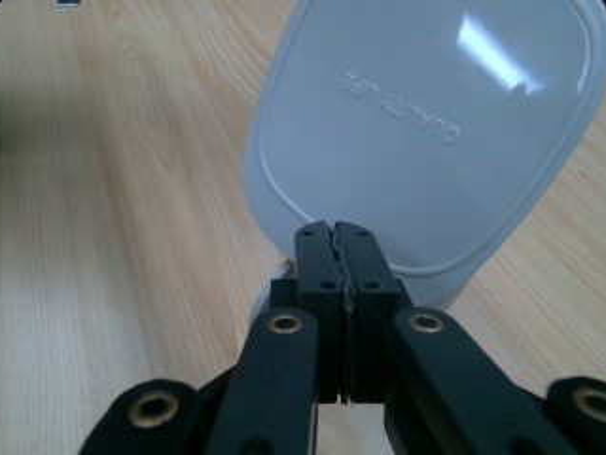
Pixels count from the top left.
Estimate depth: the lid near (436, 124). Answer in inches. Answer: 5.1 inches.
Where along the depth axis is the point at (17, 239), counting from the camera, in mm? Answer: 236 millimetres.
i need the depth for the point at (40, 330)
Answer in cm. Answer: 20.4 centimetres.
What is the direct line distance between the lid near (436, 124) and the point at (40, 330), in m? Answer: 0.207 metres.
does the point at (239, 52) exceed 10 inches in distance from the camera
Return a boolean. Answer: True
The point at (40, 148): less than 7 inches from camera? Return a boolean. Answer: False
